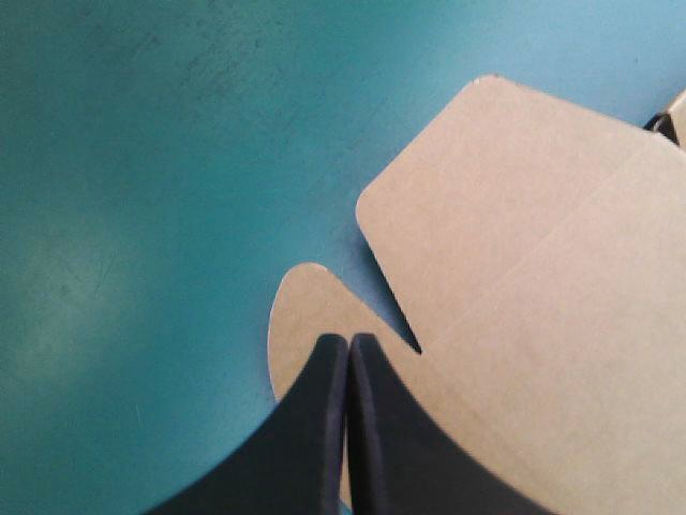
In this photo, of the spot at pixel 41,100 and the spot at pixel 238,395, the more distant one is the spot at pixel 41,100.
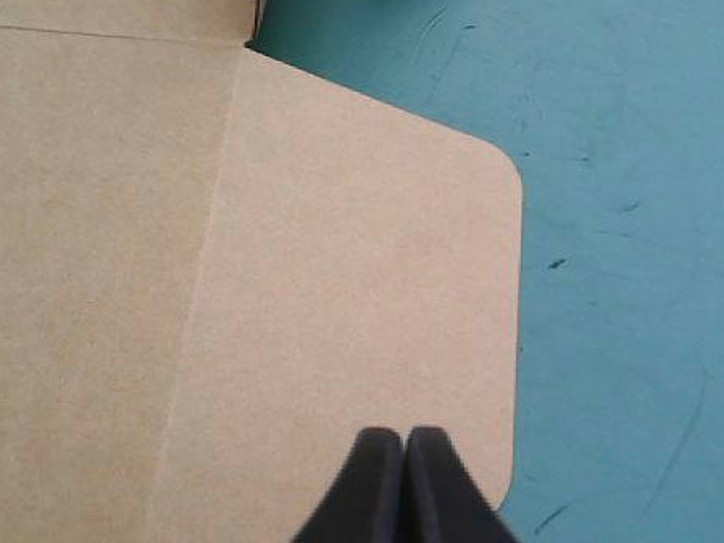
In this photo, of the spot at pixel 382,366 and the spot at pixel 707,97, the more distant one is the spot at pixel 707,97.
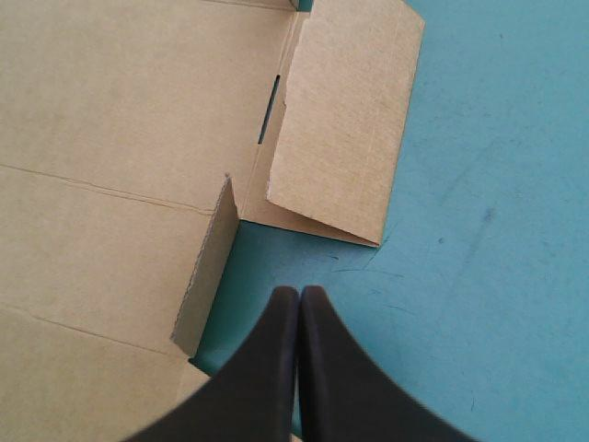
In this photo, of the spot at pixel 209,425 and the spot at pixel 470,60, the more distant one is the spot at pixel 470,60.
